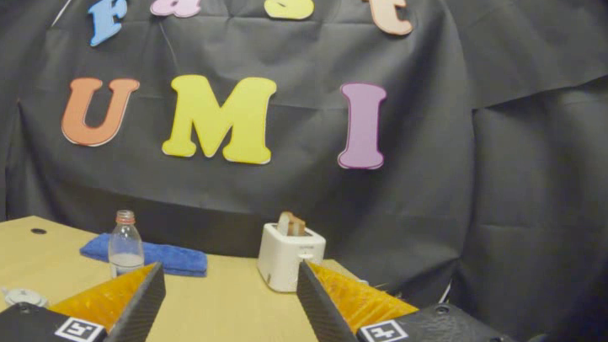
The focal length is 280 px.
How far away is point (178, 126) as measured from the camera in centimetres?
81.4

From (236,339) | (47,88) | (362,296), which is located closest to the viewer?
(362,296)

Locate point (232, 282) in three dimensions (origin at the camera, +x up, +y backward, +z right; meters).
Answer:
(-0.338, -0.639, -0.170)

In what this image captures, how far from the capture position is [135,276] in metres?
0.117

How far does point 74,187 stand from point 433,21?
1.612 meters

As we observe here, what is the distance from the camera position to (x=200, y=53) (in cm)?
83.6

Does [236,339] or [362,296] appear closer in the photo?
[362,296]

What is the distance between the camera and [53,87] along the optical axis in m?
0.747

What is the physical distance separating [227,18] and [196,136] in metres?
0.559

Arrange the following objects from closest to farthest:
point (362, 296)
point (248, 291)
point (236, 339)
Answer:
1. point (362, 296)
2. point (236, 339)
3. point (248, 291)

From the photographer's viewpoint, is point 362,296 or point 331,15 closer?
point 362,296

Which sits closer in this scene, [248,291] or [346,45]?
[248,291]

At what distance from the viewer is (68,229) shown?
0.680 meters

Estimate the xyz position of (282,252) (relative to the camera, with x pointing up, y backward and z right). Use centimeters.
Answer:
(-21.8, -61.3, -4.2)

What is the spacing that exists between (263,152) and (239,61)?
38.0cm

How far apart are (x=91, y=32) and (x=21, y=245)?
43.84 inches

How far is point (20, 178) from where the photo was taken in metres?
0.692

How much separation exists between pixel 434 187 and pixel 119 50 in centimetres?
134.6

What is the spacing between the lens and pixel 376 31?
0.868 m

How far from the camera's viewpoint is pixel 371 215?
85.8 cm

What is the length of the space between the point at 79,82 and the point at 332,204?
1138mm

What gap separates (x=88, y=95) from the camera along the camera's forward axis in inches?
30.52

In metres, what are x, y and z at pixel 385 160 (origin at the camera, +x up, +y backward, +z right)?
(0.033, -0.848, 0.265)
